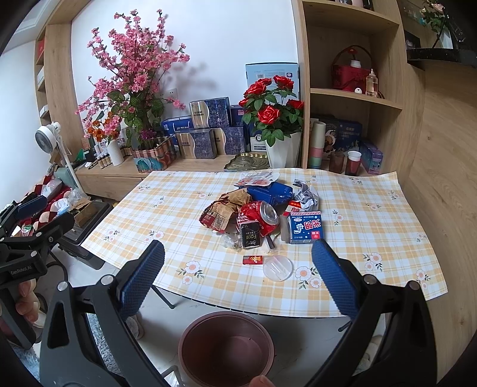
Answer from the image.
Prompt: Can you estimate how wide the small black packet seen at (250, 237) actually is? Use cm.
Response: Probably around 5.2 cm.

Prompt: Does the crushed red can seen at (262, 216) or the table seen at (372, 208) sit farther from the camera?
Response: The table, by depth.

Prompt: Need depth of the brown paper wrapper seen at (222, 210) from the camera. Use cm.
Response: 47.9 cm.

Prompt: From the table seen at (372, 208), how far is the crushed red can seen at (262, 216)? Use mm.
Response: Straight line: 420 mm.

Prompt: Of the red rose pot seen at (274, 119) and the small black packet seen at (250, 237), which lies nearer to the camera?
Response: The small black packet is closest.

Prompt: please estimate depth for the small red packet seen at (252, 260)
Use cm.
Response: Roughly 41.7 cm.

